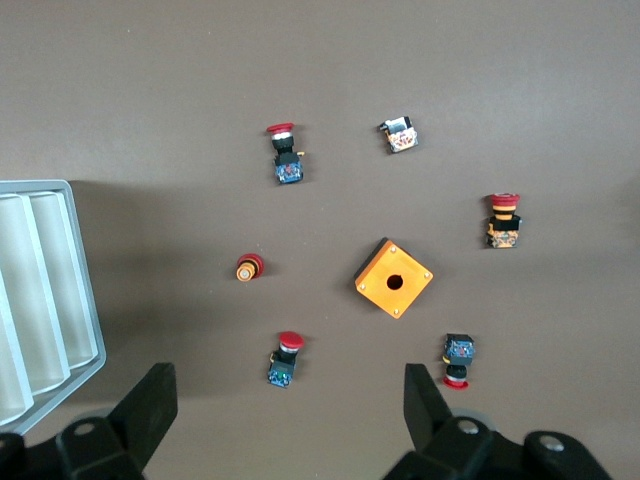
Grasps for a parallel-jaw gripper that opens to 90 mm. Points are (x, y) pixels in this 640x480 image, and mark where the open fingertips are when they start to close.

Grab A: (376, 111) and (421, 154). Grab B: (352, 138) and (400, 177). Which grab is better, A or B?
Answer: A

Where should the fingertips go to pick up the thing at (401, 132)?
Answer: [[379, 141], [419, 127]]

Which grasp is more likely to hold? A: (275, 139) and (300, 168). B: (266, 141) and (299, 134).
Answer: B

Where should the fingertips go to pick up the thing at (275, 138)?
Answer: [[267, 158], [306, 150]]

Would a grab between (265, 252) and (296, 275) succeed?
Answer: No

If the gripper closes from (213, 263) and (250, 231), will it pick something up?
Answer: No

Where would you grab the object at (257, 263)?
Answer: [[224, 270], [276, 263]]

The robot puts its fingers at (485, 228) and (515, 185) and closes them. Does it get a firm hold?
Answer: No

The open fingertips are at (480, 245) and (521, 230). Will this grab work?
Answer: Yes

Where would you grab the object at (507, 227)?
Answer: [[496, 188], [502, 249]]

